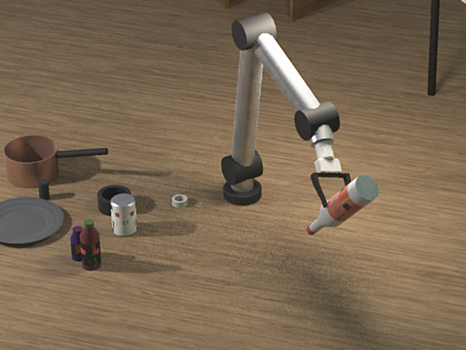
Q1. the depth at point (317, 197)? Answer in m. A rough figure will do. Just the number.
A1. 5.7

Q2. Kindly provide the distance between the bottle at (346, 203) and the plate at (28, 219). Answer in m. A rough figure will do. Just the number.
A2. 1.1

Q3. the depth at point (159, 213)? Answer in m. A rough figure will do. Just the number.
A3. 5.7

